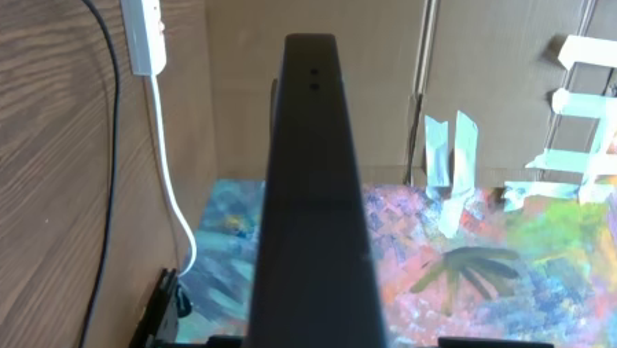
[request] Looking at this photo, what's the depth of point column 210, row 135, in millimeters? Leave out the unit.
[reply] 937
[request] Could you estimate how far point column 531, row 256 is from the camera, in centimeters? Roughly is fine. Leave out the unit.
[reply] 118
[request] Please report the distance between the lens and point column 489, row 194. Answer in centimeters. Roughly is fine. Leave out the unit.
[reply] 109
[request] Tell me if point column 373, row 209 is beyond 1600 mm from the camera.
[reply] no
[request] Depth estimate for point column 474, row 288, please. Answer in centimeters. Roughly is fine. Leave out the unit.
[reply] 123
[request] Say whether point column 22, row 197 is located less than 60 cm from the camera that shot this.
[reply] yes
